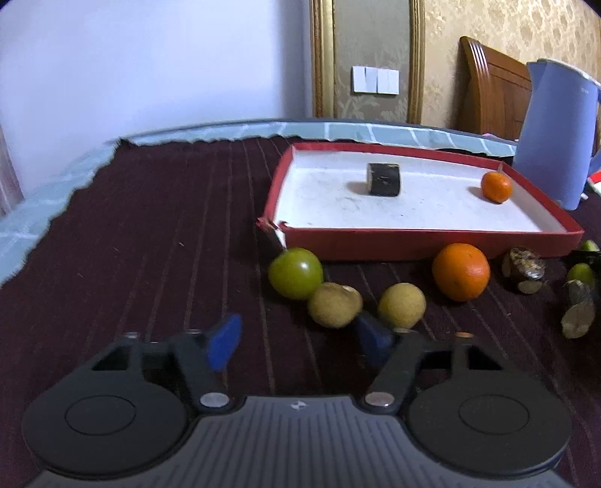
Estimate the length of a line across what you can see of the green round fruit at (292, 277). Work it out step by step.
Physical size ≈ 3.3 cm
Edge pixels: (277, 292), (315, 255)
Size in pixels = √((315 − 277)² + (292 − 255)²) = 53 px
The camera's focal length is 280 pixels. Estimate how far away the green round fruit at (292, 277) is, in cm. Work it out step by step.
Depth = focal length × physical size / size in pixels = 280 × 3.3 / 53 = 17.4 cm
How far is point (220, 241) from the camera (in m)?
0.24
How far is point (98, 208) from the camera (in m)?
0.30
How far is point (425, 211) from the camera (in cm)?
26.5
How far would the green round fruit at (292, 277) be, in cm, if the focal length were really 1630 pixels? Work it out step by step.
Depth = focal length × physical size / size in pixels = 1630 × 3.3 / 53 = 101.5 cm
